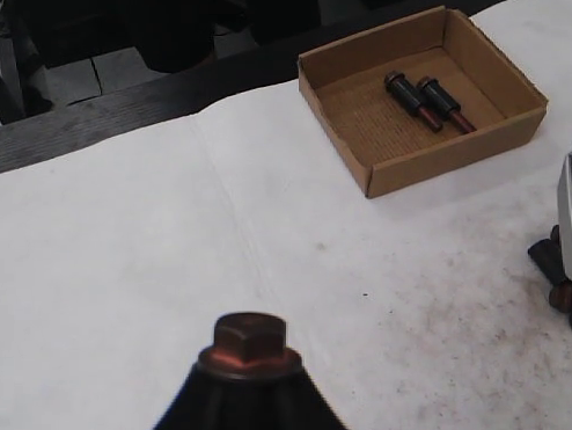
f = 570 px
I'd like to know the width of the cardboard box at x=456, y=145. No need to be exact. It's about 168 millimeters across.
What's the distance from my viewpoint to the bolt at x=248, y=337? No need to be exact. Looks like 108 millimeters.
